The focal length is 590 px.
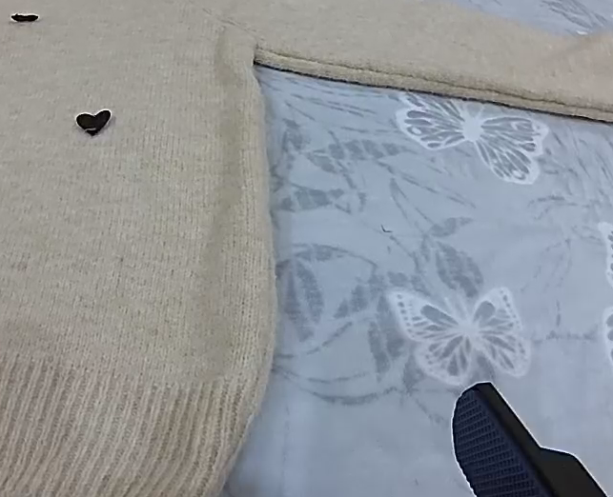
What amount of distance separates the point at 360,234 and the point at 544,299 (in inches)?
4.18

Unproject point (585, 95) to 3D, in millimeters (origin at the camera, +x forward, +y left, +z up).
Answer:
(421, -224, 117)

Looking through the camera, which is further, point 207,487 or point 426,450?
point 426,450

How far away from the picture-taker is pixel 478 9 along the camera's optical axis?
51.9 centimetres

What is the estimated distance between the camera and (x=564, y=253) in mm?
324

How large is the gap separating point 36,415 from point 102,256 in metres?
0.08

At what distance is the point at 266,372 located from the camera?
0.754 feet

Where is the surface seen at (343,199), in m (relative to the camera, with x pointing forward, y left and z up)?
(0.323, -0.021, 0.027)

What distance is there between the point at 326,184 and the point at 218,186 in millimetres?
64

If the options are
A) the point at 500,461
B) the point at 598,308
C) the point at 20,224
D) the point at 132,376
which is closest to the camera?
the point at 500,461

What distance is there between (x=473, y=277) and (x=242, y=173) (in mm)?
131

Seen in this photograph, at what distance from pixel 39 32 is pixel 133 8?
7.5 centimetres

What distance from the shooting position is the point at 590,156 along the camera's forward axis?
393 millimetres

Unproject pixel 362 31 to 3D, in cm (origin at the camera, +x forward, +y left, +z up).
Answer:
(42.8, -4.6, 16.3)

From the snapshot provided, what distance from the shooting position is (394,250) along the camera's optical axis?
0.30 m

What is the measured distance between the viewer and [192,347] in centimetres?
23.7

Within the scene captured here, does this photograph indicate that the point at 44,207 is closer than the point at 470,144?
Yes

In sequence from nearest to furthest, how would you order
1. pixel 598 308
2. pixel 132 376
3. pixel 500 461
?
pixel 500 461 → pixel 132 376 → pixel 598 308

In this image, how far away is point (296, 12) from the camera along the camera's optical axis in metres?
0.43

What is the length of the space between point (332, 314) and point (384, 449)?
0.226ft

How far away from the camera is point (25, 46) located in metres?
0.36

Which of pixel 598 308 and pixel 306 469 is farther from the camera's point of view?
pixel 598 308

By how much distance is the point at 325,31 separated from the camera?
0.42m
